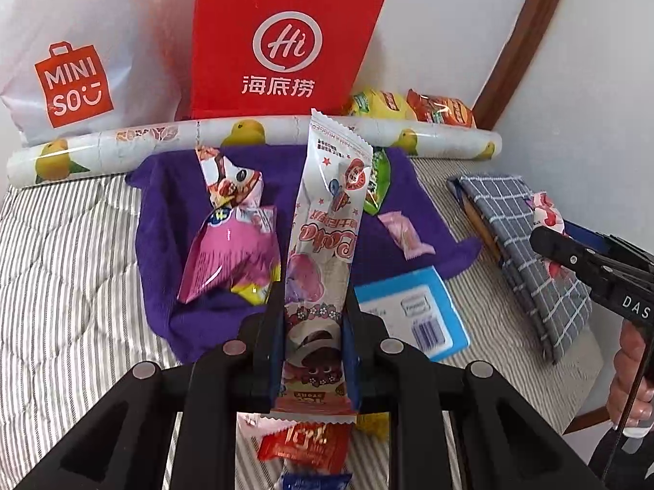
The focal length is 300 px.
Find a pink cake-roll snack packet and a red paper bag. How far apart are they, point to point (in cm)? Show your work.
Pink cake-roll snack packet: at (338, 164), depth ≈ 11.2 cm
Red paper bag: at (285, 21), depth ≈ 28.8 cm
Offset across the image ≈ 20.6 cm
Depth offset = 28.8 - 11.2 = 17.6 cm
Distance = √(offset across the image² + depth offset²) = √(20.6² + 17.6²) = 27.1 cm
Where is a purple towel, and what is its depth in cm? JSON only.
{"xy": [174, 196], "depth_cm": 30.0}
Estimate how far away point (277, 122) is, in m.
0.352
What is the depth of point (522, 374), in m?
0.268
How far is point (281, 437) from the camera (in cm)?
17.7
